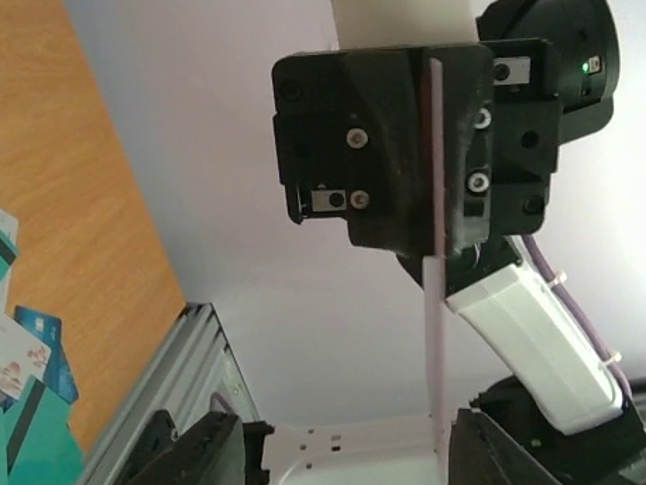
Q: In a left-right flipped copy of this image, is the white card located at (x=16, y=354) to the left or right of the gripper?
a. left b. right
A: b
Q: If the white card located at (x=16, y=354) slid a bit leftward in the camera's view, would the room between it and the gripper become smaller or larger?
a. smaller b. larger
A: b
